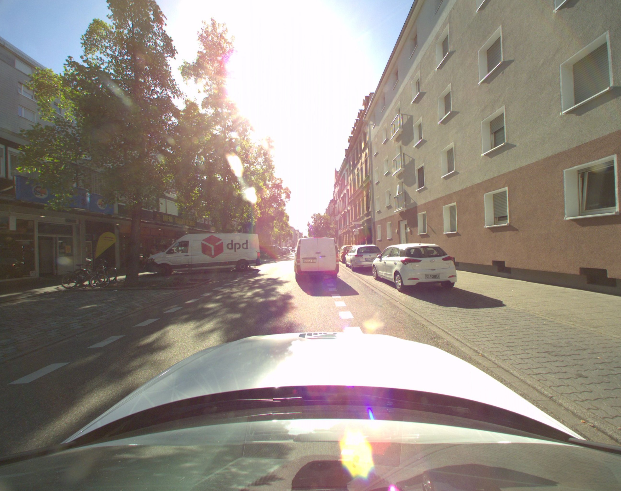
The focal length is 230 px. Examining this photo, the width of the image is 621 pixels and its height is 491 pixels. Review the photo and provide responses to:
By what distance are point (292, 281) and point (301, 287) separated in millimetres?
1265

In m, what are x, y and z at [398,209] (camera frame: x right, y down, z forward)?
(6.39, -2.65, 17.86)

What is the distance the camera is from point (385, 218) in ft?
69.2

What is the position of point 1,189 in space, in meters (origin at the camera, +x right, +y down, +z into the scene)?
(-14.47, -2.47, 10.71)

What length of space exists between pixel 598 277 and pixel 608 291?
0.45 m

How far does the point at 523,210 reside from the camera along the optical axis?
7.58 m

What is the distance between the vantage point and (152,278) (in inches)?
505

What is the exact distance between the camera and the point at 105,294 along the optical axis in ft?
27.3

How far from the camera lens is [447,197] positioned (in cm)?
1162

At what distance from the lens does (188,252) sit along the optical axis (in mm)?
14195

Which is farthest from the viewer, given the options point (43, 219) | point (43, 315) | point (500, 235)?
point (43, 219)

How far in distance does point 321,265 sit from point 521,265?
22.5ft

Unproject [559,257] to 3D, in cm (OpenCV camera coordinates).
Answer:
(687, 37, 654)

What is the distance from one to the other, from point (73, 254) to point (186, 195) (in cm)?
760

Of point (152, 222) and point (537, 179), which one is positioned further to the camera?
point (152, 222)

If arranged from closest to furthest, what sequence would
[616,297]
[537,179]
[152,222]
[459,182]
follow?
[616,297], [537,179], [459,182], [152,222]

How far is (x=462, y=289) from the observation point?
22.9 ft

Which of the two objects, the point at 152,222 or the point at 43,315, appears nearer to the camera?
the point at 43,315

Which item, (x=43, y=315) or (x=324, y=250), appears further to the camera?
(x=324, y=250)

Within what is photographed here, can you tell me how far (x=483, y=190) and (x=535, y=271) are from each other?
345 cm

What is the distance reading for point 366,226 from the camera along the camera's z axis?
28.3m

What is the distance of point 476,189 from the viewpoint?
963 centimetres

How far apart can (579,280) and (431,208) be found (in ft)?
25.1
